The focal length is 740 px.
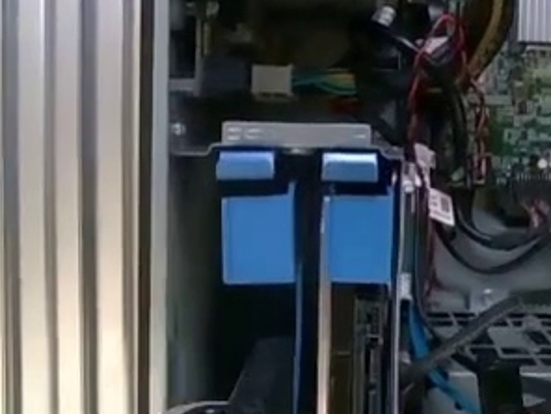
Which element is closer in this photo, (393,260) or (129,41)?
(393,260)

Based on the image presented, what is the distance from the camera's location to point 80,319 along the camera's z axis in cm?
39.2

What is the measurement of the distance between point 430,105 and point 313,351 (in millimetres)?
114

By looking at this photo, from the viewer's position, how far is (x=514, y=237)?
1.117 ft

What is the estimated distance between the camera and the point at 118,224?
1.265 ft

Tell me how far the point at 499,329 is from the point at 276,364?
0.686ft

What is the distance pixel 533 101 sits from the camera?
1.114 feet

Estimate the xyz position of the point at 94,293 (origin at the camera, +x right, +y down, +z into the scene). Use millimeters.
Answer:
(-90, 43, 390)

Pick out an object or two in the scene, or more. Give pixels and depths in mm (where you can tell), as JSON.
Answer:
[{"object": "disk", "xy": [362, 398], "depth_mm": 231}, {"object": "thin blue cable", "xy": [464, 400]}]

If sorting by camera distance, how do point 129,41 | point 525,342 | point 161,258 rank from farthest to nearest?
point 129,41 > point 525,342 > point 161,258

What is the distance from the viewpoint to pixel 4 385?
39.8 cm

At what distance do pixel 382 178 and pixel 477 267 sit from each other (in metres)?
0.16

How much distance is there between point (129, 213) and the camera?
38.5cm

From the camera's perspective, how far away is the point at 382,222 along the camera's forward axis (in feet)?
0.72

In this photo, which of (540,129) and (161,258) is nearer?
(161,258)

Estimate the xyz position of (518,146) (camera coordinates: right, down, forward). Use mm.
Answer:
(117, -29, 343)

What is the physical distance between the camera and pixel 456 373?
0.27m

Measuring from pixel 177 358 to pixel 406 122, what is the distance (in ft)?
0.41
